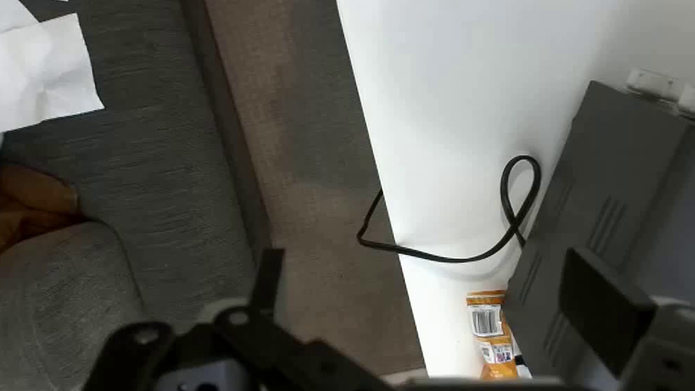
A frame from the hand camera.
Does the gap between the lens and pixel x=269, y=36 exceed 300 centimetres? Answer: no
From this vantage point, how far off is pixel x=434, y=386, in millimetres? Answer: 96 millimetres
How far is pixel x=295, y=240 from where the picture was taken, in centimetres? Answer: 137.4 centimetres
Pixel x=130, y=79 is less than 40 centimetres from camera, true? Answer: no
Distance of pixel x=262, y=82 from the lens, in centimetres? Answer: 127.1 centimetres
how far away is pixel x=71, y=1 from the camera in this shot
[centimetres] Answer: 80.6 centimetres
